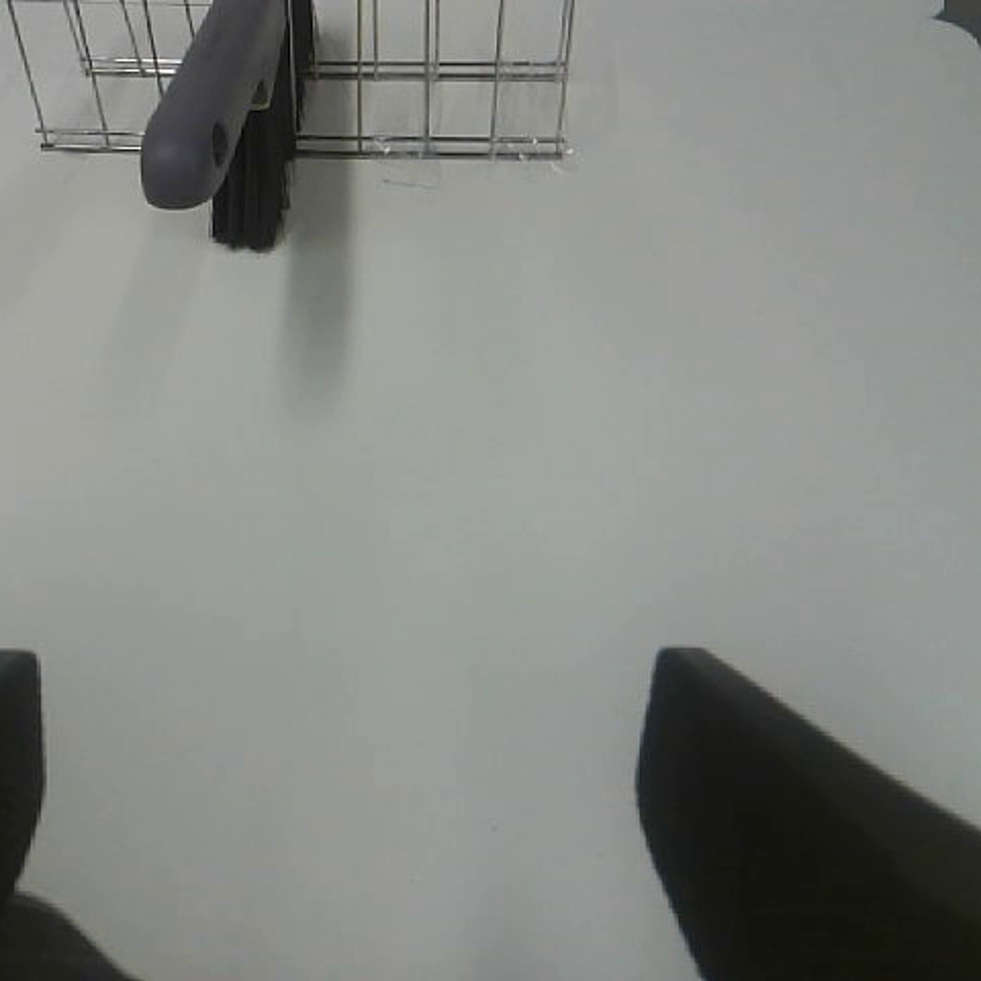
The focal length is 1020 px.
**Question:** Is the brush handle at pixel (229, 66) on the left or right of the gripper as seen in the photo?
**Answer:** Confirmed: left.

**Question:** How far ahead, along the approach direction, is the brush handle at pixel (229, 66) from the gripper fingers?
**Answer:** Approximately 281 mm.

